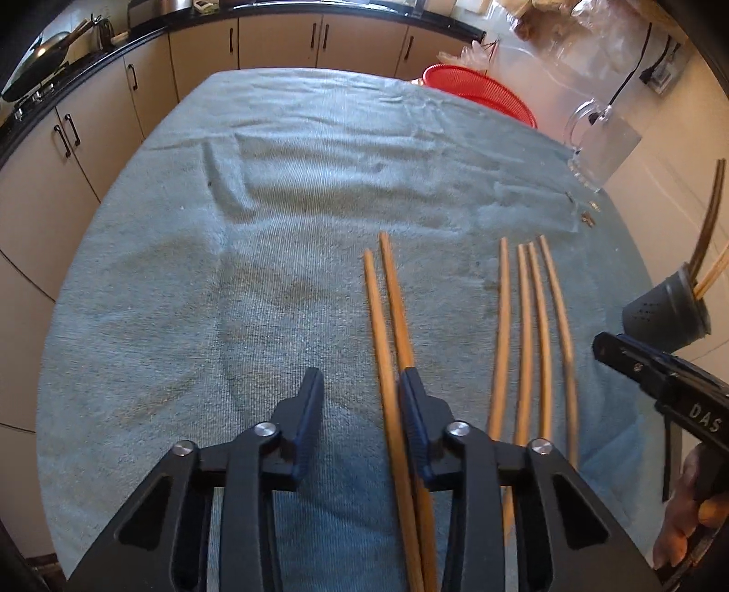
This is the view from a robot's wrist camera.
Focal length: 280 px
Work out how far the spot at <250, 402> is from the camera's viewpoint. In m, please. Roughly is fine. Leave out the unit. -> 0.12
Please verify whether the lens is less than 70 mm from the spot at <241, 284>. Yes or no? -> no
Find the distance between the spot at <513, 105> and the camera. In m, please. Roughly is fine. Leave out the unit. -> 0.59
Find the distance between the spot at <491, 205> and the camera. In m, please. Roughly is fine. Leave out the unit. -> 0.22
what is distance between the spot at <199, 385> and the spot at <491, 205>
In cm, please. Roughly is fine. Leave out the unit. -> 25
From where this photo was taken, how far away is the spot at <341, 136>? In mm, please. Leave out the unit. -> 222
